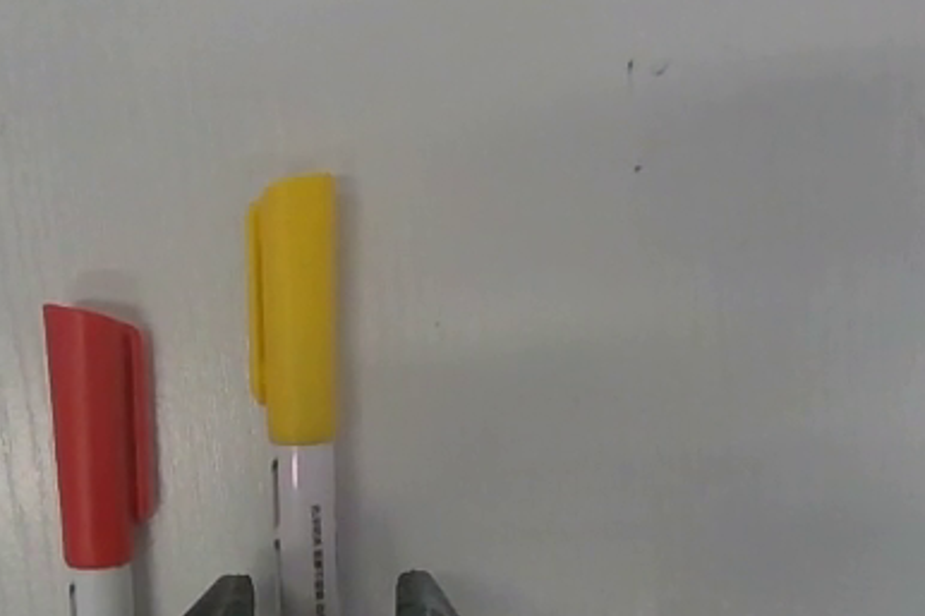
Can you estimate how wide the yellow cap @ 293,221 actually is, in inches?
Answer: It's about 0.5in across.
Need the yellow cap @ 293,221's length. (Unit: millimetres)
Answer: around 41mm
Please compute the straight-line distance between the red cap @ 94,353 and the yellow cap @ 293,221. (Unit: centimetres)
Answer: About 3.7cm, straight-line.
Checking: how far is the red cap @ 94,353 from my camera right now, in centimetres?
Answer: Maybe 14.5cm.
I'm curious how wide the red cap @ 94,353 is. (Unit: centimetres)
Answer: 1.5cm or so.
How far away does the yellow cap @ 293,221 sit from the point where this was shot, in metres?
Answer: The yellow cap @ 293,221 sits about 0.145m away.
